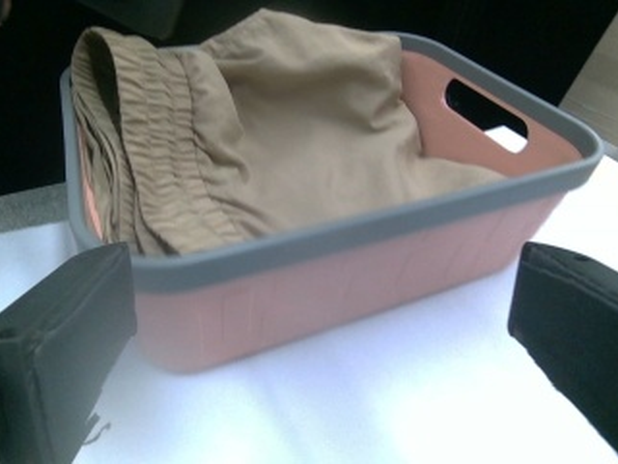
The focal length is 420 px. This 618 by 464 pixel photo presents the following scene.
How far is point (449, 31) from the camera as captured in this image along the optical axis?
1238mm

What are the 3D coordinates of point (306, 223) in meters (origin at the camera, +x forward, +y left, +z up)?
(0.258, 0.002, 0.005)

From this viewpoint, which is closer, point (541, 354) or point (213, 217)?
point (541, 354)

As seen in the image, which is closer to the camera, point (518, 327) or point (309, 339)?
point (518, 327)

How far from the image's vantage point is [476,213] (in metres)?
0.19

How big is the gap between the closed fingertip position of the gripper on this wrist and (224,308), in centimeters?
7.2

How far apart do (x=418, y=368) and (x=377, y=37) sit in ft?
0.76

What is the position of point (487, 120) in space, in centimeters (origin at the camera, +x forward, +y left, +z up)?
(129.6, -53.5, 33.5)

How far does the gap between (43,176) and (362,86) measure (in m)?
1.15

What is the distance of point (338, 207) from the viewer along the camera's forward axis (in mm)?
273

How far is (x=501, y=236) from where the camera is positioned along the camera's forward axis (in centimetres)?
23.4

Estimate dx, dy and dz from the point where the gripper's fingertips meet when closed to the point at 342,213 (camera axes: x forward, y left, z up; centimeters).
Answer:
(15.8, -1.9, 1.8)

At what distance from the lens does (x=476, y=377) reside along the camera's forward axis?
0.727ft

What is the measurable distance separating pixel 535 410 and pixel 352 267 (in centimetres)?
11.9

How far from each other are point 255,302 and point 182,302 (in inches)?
1.31

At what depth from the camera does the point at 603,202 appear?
34.7cm

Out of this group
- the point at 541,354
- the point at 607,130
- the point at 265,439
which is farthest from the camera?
the point at 607,130

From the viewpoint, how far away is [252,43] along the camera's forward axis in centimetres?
28.0

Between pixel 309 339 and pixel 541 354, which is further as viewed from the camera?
pixel 309 339

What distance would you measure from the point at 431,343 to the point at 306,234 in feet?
0.39

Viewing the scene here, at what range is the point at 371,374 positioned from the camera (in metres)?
0.22

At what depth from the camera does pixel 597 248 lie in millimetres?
306

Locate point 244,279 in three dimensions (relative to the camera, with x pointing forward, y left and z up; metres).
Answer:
(0.161, 0.025, -0.018)

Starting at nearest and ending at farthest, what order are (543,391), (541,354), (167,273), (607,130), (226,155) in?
1. (541,354)
2. (167,273)
3. (543,391)
4. (226,155)
5. (607,130)

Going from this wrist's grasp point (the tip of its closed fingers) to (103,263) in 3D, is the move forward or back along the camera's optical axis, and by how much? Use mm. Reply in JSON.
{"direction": "back", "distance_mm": 38}

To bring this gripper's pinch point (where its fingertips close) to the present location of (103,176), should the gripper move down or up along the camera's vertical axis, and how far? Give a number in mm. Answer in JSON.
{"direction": "up", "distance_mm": 34}

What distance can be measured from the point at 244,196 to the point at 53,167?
3.719 ft
